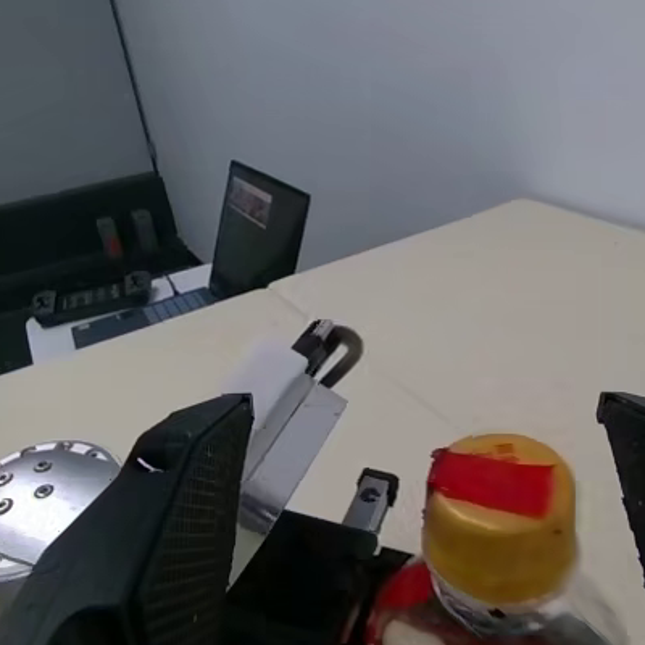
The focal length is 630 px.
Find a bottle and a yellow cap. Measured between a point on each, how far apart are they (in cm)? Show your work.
Bottle: at (499, 610), depth ≈ 11.9 cm
Yellow cap: at (502, 521), depth ≈ 10.8 cm
Gap in the image plane ≈ 2.0 cm
Depth gap = 11.9 - 10.8 = 1.1 cm
Distance = sqrt(gap in the image plane^2 + depth gap^2) = sqrt(2.0^2 + 1.1^2) = 2.3 cm
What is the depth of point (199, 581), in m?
0.075
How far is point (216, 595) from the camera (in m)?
0.082
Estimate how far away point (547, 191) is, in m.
0.824
